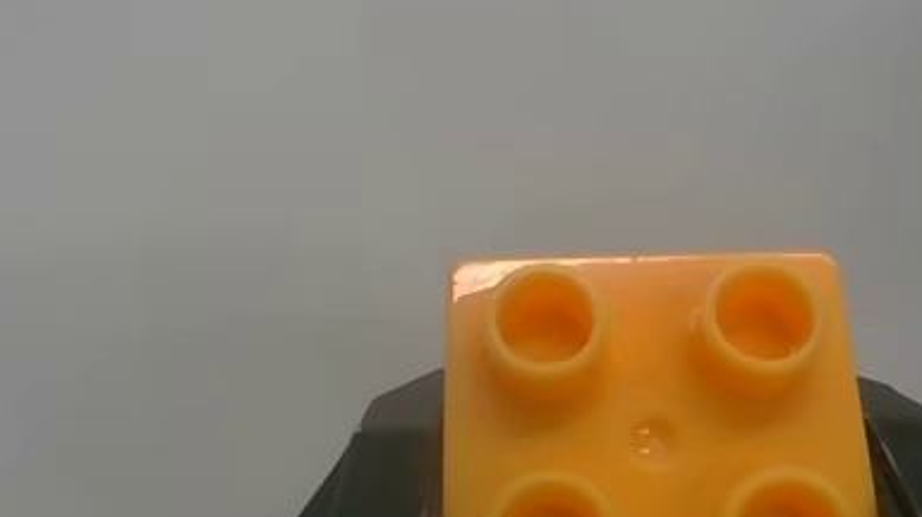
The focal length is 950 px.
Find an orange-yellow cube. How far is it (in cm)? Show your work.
Location: (654, 496)
Edge pixels: (445, 466), (866, 458)
Span in the image = √((866 - 445)² + (466 - 458)²) = 421 px
Actual span ≈ 3.3 cm
Depth = focal length × actual span / span in the image = 950 × 3.3 / 421 = 7.4 cm
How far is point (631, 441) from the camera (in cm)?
7.4
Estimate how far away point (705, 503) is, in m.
0.072
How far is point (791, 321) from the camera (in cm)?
7.7
